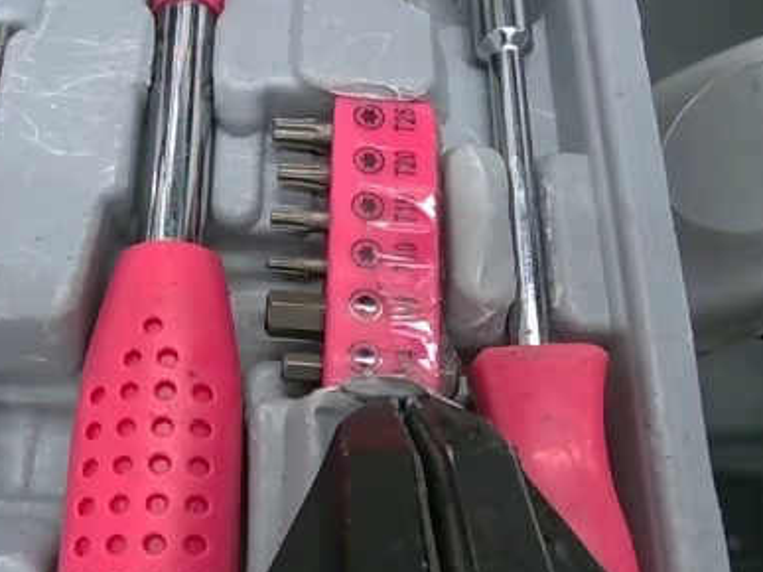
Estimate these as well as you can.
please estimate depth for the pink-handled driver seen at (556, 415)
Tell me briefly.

The distance between the lens and the pink-handled driver seen at (556, 415) is 10.2 centimeters.

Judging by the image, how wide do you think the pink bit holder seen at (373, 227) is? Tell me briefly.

The real-world width of the pink bit holder seen at (373, 227) is close to 1.6 centimeters.

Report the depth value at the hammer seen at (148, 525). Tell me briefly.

From where the picture was taken, the hammer seen at (148, 525) is about 9.0 centimeters away.

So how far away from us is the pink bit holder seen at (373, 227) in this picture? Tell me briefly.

The distance from the camera to the pink bit holder seen at (373, 227) is 10.9 centimeters.

